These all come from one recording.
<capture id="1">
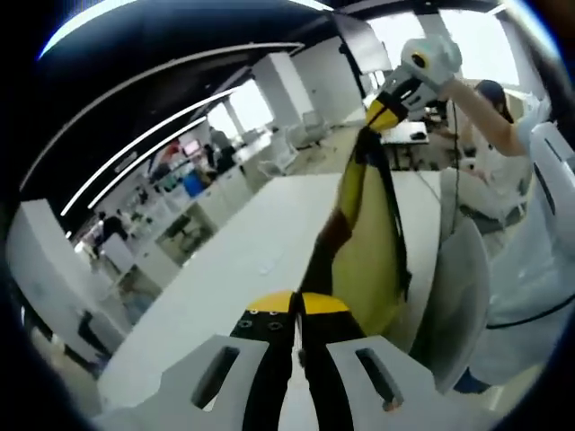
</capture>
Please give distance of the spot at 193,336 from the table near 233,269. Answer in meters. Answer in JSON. {"answer_m": 0.37}
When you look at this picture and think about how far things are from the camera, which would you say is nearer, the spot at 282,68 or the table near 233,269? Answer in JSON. {"answer": "table near 233,269"}
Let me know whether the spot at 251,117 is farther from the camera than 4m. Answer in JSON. {"answer": true}
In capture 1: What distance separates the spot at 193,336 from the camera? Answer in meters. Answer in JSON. {"answer_m": 0.57}
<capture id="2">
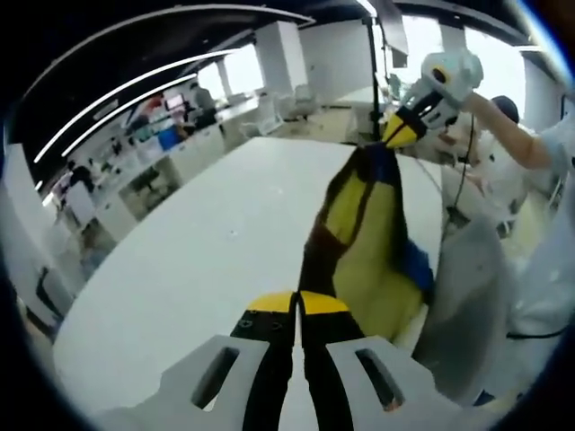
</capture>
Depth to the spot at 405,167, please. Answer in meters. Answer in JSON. {"answer_m": 0.71}
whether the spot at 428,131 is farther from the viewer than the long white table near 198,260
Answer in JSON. {"answer": false}
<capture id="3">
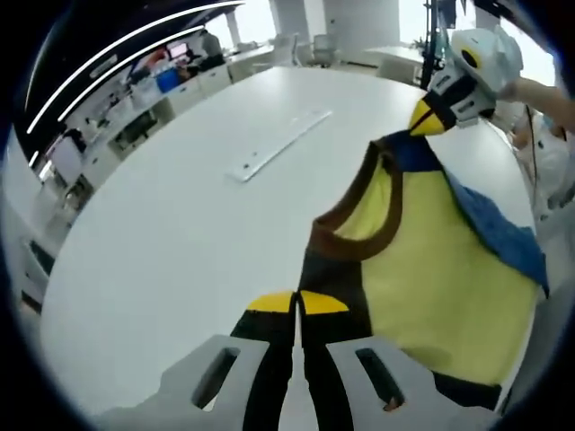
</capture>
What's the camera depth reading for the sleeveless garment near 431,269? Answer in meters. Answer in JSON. {"answer_m": 0.16}
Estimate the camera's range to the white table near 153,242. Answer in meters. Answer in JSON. {"answer_m": 0.25}
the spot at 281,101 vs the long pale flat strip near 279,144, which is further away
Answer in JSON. {"answer": "spot at 281,101"}
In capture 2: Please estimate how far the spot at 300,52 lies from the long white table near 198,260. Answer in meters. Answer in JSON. {"answer_m": 4.75}
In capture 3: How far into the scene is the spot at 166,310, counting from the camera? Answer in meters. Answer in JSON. {"answer_m": 0.18}
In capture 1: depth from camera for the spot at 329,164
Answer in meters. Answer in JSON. {"answer_m": 3.29}
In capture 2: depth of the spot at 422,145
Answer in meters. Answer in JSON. {"answer_m": 1.60}
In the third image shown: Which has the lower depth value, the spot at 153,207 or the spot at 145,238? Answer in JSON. {"answer": "spot at 145,238"}
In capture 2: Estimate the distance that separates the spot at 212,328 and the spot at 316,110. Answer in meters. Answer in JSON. {"answer_m": 3.75}
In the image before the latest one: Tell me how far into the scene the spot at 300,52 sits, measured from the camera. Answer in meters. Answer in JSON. {"answer_m": 3.29}
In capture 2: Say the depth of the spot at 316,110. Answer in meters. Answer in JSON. {"answer_m": 3.32}
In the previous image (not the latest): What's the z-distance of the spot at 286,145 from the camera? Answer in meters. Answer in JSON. {"answer_m": 1.06}
